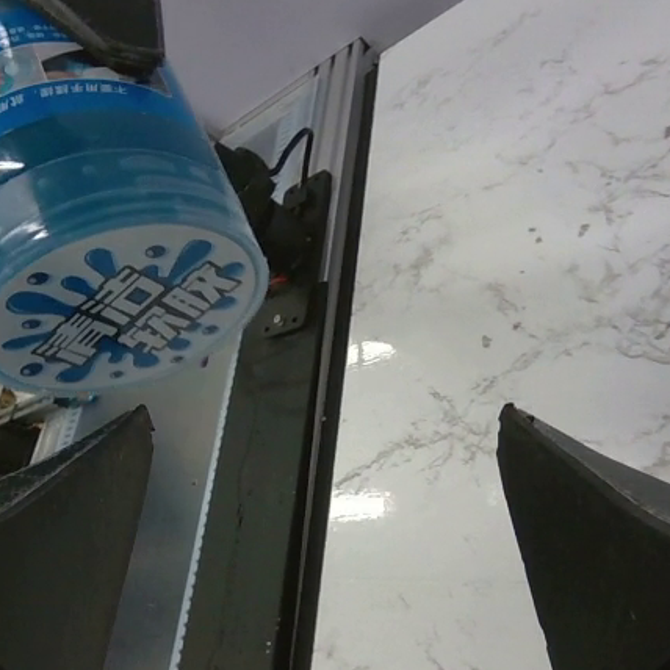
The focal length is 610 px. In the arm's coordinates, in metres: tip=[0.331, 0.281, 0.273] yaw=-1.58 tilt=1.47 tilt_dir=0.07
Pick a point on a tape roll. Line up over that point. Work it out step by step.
Tape roll: at (83, 216)
Where the gripper would land: (639, 588)
Gap right in the image ≈ 0.006 m (as if seen from straight overhead; perspective puts the point's pixel left of the landing spot)
Gap up in the image ≈ 0.014 m
Image right, in the arm's axes = (cos(yaw), sin(yaw)) = (cos(-1.58), sin(-1.58)) = (-0.009, -1.000)
Image up, in the arm's axes = (-sin(yaw), cos(yaw)) = (1.000, -0.009)
Move = gap right · image right + gap up · image up = 0.006 · (-0.009, -1.000) + 0.014 · (1.000, -0.009) = (0.014, -0.006) m
Goal = tip + move = (0.331, 0.281) + (0.014, -0.006) = (0.345, 0.275) m
Length of the move = √(0.014² + (-0.006)²) = 0.015 m
Lined up before moving (within 0.02 m)? 0.015 < 0.02, so yes
